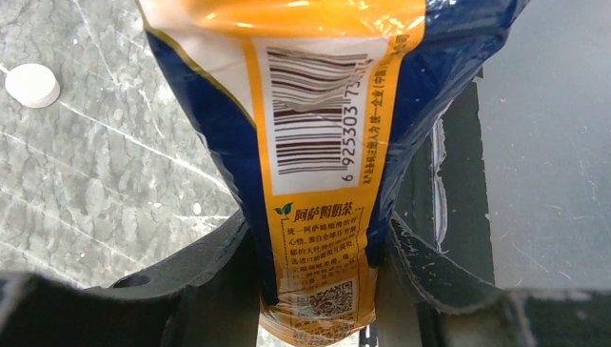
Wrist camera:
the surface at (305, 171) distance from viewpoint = 3 inches
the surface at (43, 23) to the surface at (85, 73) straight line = 2 inches
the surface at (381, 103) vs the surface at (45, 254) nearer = The surface at (381, 103)
